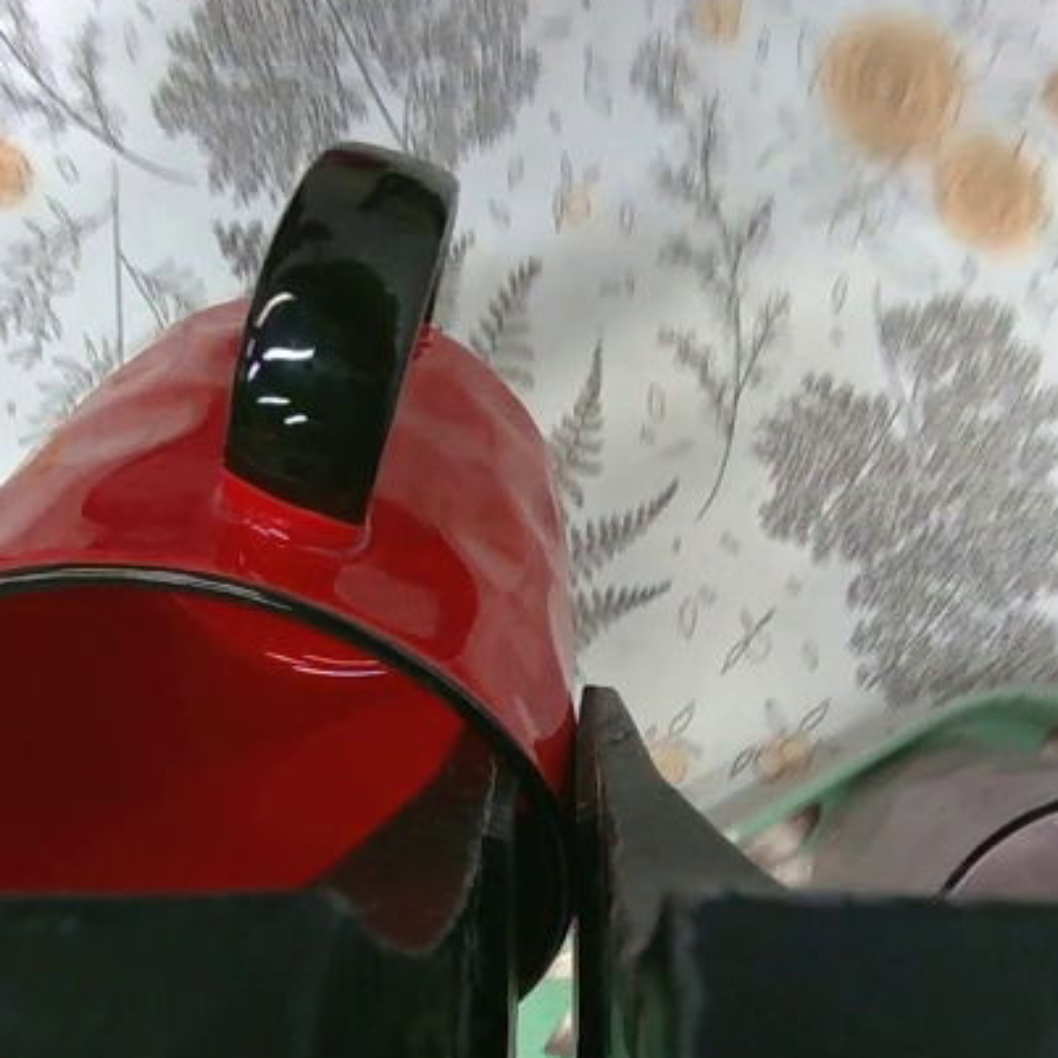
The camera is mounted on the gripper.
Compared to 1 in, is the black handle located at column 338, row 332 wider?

no

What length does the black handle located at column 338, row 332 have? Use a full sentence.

Taking its longest dimension, the black handle located at column 338, row 332 measures about 3.5 cm.

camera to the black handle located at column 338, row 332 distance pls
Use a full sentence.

The black handle located at column 338, row 332 has a depth from the camera of 8.8 cm.

